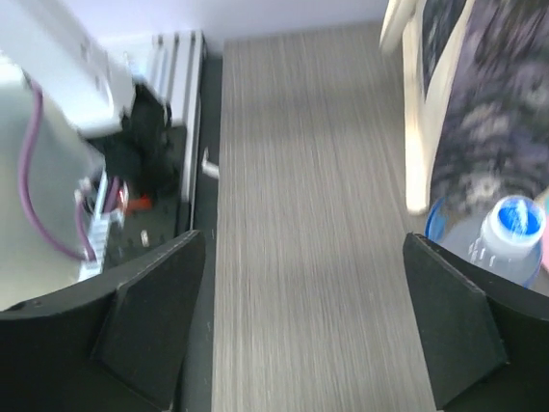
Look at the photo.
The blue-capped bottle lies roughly 13.3 centimetres from the fingertips.
